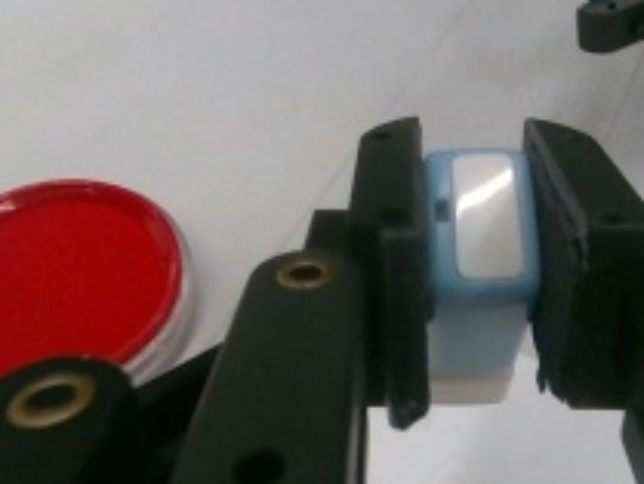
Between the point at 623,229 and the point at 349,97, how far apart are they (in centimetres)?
22.9

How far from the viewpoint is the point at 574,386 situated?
8.4cm

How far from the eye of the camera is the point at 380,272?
8.2cm

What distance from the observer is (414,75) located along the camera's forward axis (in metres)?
0.305

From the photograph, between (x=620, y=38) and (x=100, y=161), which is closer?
(x=620, y=38)

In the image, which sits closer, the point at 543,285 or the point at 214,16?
the point at 543,285

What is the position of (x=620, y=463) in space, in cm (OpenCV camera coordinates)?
(9.6, 7.2, 20.3)

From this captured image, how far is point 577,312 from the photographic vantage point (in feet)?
0.258

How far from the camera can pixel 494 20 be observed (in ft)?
1.095

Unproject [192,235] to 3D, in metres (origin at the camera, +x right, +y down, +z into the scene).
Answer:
(-0.045, -0.002, 0.248)

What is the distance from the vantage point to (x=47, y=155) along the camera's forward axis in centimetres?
26.6

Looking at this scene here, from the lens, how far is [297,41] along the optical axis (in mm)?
313

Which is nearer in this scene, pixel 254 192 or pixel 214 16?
pixel 254 192

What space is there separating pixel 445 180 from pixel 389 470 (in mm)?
131

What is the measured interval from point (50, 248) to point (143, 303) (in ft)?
0.121

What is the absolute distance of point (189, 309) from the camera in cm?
23.0

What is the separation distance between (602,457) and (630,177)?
12.9 cm
